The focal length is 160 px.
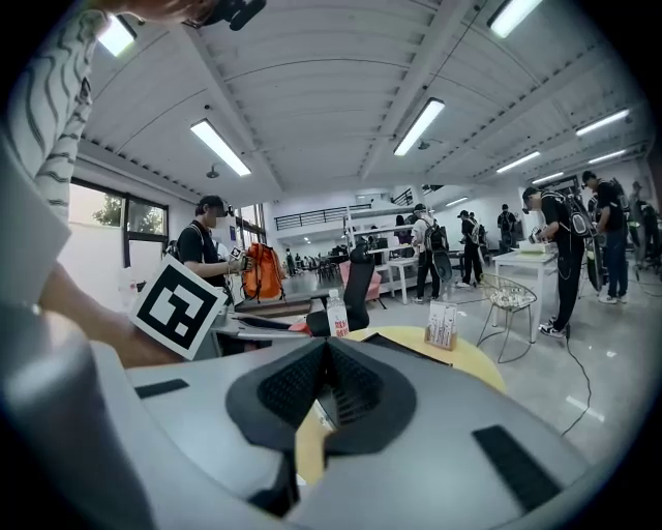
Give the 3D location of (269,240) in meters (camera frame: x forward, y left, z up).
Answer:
(4.487, 1.815, 0.650)

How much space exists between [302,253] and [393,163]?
3451 millimetres

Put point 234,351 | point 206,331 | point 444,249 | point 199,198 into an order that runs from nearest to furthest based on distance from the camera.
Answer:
point 206,331, point 234,351, point 444,249, point 199,198

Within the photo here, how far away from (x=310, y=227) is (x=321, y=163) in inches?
77.24

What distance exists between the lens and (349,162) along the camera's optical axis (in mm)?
2920

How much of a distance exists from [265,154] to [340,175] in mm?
1863

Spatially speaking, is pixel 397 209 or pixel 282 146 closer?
pixel 282 146

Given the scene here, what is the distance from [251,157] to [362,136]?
188.3cm

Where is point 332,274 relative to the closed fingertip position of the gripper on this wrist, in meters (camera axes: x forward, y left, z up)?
(4.283, -0.078, -0.299)

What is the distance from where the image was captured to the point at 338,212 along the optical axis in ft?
14.899

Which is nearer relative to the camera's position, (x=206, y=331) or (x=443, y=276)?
(x=206, y=331)

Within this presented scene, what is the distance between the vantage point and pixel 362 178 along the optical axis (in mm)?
3421

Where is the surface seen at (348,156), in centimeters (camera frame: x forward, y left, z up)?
(274.3, -35.7, 208.9)

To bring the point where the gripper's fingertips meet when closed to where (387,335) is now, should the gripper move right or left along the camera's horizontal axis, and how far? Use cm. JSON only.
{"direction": "right", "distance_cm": 23.2}

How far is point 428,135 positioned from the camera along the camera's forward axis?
202.5 cm

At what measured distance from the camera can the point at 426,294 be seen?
8.731 ft

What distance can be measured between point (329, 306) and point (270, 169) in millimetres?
2977

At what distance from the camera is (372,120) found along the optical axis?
5.878ft

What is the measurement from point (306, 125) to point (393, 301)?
127.26 inches

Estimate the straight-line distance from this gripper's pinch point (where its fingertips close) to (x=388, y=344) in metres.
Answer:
0.384

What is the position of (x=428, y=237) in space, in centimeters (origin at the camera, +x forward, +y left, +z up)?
(221.2, -155.6, 39.1)

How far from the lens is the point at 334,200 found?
4.530 meters

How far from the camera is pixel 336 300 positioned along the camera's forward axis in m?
0.509

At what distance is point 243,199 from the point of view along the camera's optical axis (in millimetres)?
3491

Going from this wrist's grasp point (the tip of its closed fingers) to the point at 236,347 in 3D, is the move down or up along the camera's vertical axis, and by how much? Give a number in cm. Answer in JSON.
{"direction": "down", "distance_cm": 3.1}

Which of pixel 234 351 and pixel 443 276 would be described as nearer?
pixel 234 351

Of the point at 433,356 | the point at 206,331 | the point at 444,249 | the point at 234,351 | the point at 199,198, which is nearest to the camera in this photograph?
the point at 206,331
